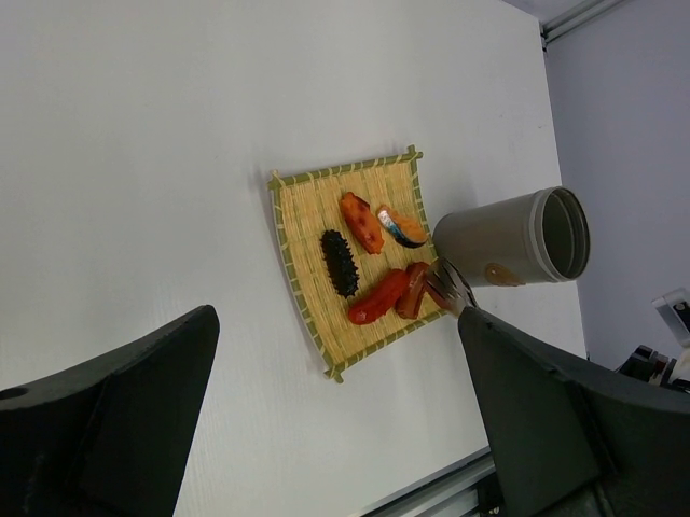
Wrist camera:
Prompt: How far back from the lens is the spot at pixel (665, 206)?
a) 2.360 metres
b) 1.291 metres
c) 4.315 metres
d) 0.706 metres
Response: d)

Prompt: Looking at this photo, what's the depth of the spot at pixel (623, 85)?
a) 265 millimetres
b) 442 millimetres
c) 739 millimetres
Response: c)

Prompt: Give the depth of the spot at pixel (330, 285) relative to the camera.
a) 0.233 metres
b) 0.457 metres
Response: b)

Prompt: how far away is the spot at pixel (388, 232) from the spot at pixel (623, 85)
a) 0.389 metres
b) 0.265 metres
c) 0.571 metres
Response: c)

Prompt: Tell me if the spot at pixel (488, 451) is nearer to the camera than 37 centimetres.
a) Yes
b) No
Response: b)

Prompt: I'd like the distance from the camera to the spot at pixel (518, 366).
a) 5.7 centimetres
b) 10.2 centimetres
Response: b)

